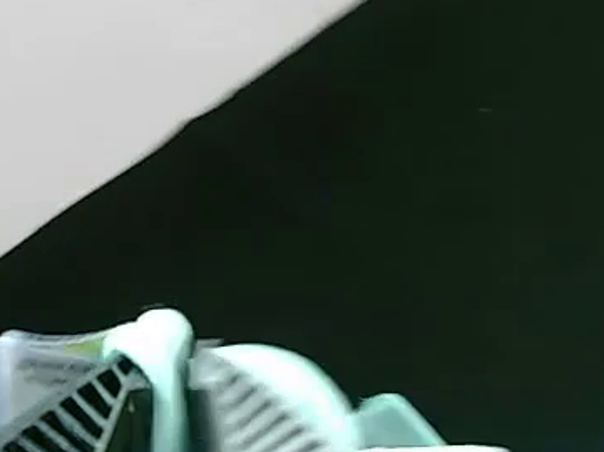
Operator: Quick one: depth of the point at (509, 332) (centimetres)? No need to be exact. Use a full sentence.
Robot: Along the camera's viewing axis, the point at (509, 332) is 44 cm out.
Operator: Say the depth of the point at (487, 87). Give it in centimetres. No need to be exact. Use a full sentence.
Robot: The z-distance from the camera to the point at (487, 87) is 58 cm.
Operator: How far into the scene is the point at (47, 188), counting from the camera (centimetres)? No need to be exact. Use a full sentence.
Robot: The point at (47, 188) is at a depth of 55 cm.
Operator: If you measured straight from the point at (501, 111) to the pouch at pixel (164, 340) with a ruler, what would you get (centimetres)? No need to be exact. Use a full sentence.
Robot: The segment joining the point at (501, 111) and the pouch at pixel (164, 340) has a length of 47 cm.
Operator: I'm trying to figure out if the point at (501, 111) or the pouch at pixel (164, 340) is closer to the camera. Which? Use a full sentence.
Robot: Measured from the camera, the closer of the point at (501, 111) and the pouch at pixel (164, 340) is the pouch at pixel (164, 340).
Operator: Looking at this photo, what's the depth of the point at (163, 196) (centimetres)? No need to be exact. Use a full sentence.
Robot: Relative to the camera, the point at (163, 196) sits at a depth of 55 cm.
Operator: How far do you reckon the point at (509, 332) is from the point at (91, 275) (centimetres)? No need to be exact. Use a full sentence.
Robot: The straight-line distance between the point at (509, 332) and the point at (91, 275) is 27 cm.
